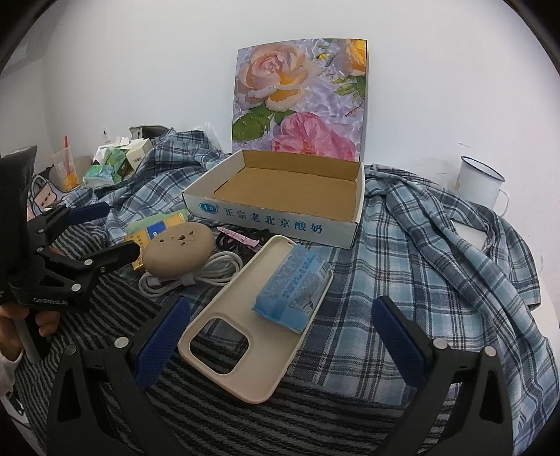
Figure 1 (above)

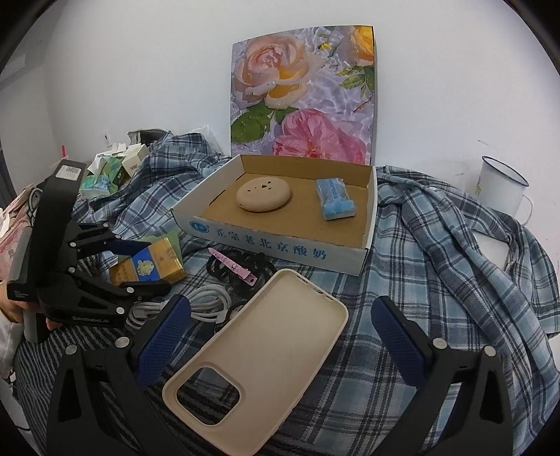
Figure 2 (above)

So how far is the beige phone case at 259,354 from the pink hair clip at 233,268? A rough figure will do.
90 millimetres.
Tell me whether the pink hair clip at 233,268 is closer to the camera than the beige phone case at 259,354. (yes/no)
No.
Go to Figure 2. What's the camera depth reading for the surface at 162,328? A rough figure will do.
76 millimetres.
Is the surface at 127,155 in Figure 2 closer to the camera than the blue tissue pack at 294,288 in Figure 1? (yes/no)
No.
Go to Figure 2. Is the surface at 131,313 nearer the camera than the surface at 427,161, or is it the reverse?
The surface at 131,313.
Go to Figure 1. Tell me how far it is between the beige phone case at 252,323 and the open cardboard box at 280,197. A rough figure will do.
220 millimetres.
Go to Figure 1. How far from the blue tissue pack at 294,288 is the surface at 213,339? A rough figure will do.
82 millimetres.
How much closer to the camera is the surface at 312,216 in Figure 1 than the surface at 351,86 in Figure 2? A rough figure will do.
55 millimetres.
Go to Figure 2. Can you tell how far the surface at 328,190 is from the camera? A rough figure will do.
269 millimetres.
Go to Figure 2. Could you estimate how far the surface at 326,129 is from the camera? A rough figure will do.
335 millimetres.
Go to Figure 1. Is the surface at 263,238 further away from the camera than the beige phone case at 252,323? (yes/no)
Yes.
